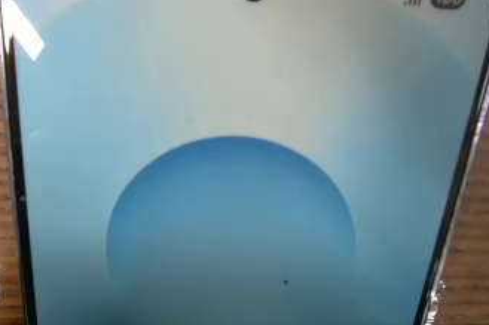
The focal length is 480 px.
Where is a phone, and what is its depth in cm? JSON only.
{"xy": [248, 82], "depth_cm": 6.9}
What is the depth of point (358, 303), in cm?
8.3
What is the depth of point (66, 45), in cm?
6.7
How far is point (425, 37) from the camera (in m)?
0.07
